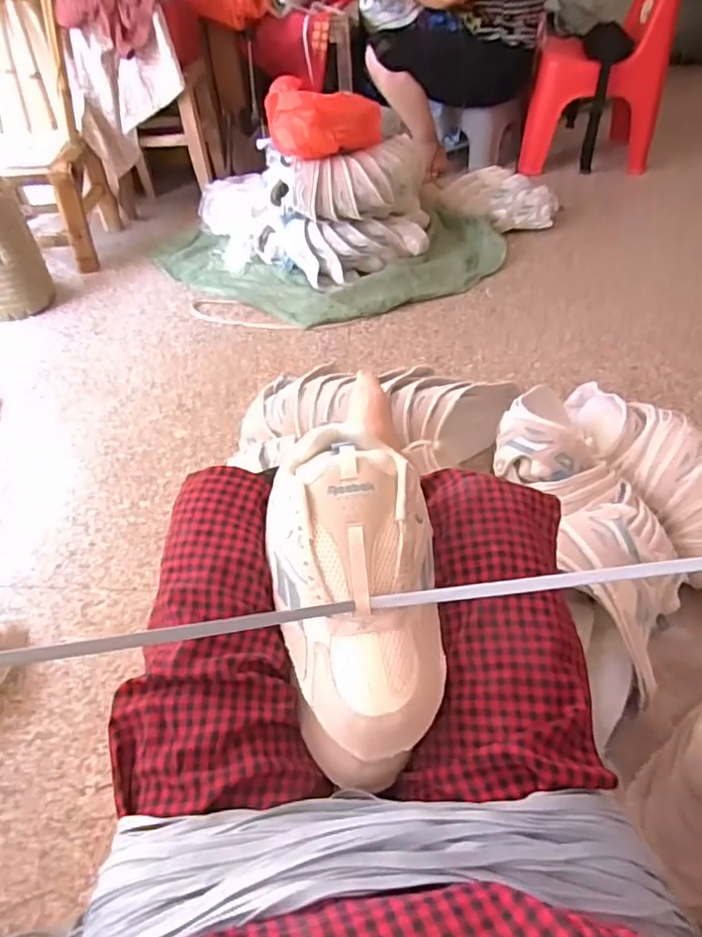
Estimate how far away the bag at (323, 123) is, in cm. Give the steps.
Edge pixels: (263, 104), (383, 138)
True size ≈ 29.6 cm
Apparent size = √((383 - 263)² + (138 - 104)²) = 125 px
Focal length ≈ 600 px
Distance = focal length · true size / apparent size = 600 · 29.6 / 125 = 142.1 cm
